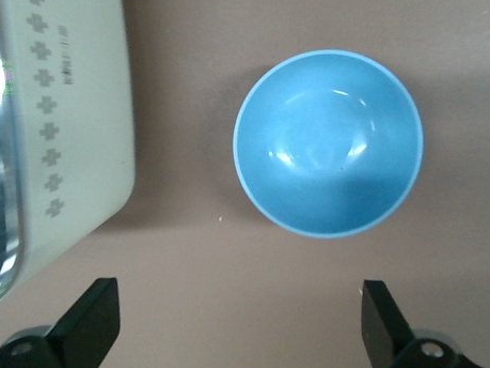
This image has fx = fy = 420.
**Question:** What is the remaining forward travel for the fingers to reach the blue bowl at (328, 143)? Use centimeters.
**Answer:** 17.4cm ahead.

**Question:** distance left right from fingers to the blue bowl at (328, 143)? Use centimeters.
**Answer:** My estimate is 6.0cm to the right.

